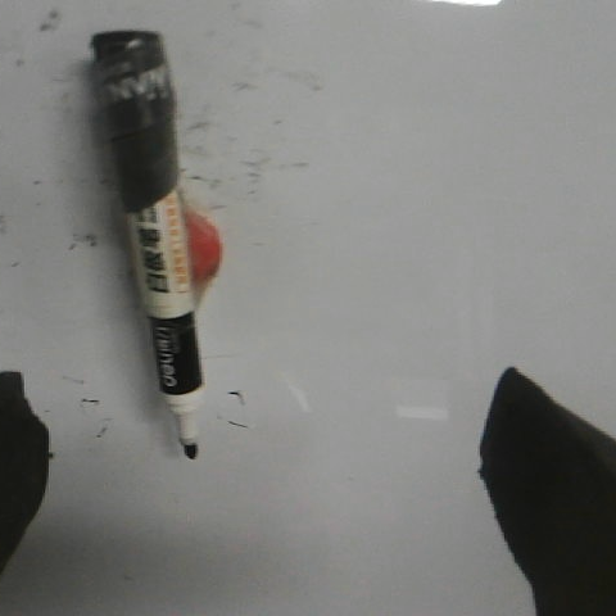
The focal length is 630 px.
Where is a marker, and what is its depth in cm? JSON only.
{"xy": [132, 67], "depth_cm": 16.5}
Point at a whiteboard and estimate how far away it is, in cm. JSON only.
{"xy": [438, 185], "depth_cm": 21.2}
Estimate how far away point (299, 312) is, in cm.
22.7
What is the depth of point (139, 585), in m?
0.282
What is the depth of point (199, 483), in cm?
25.7
